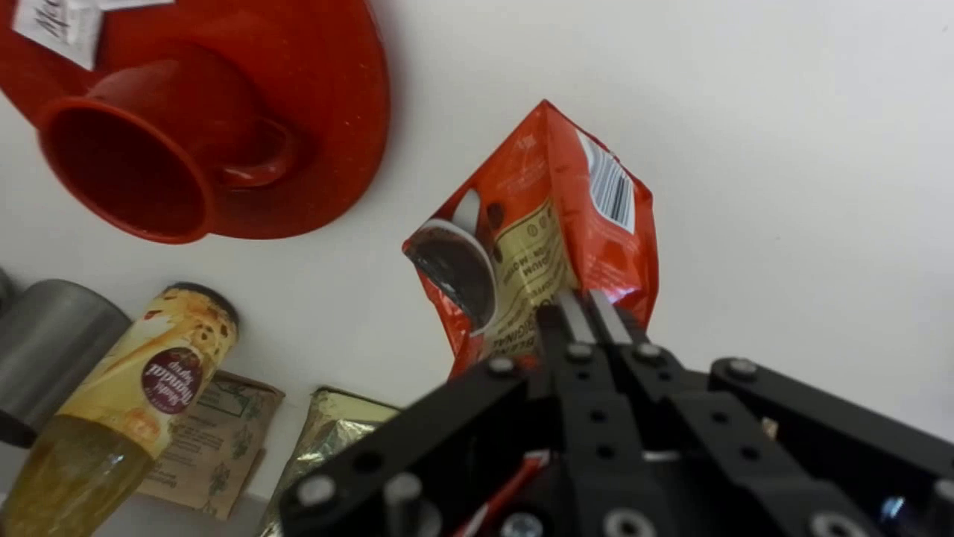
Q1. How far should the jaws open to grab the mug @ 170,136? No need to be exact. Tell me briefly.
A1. Around 11cm, I'd say.

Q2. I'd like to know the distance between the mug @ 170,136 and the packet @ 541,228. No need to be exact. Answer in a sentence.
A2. They're about 20cm apart.

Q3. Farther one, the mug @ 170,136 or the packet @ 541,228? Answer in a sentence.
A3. The mug, it's more distant.

